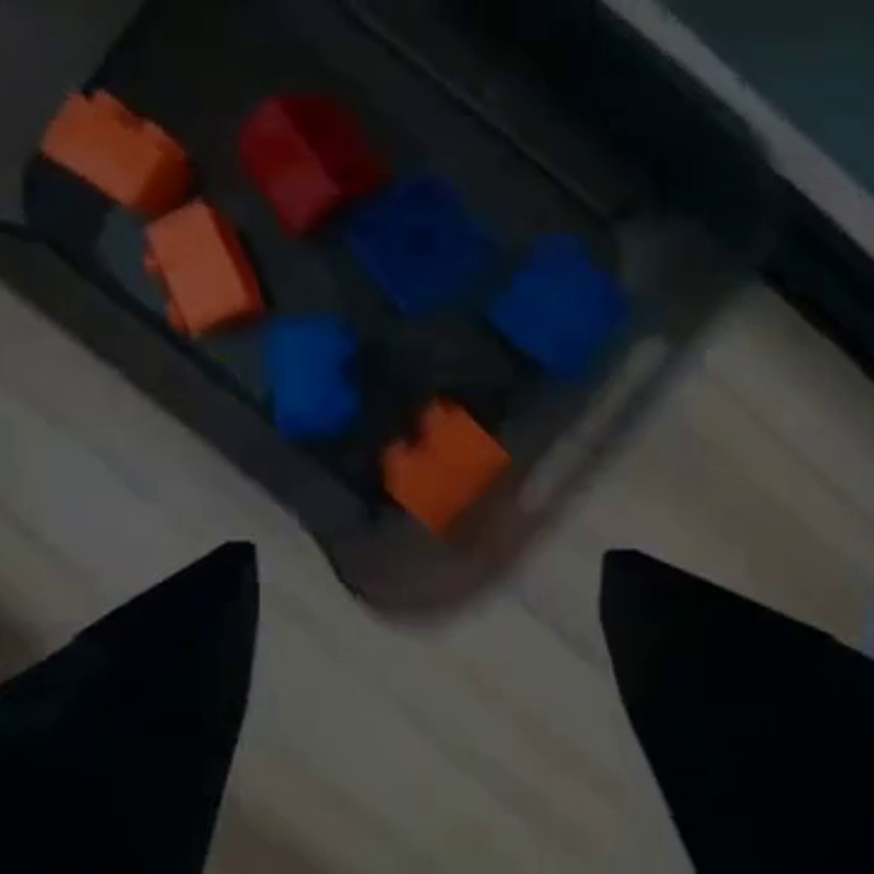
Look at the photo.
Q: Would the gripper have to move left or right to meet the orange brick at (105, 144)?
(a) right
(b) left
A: (b) left
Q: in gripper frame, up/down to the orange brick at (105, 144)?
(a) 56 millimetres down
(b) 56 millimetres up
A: (b) 56 millimetres up
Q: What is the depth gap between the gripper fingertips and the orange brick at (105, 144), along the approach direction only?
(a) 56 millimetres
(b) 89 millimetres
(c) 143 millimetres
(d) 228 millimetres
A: (c) 143 millimetres
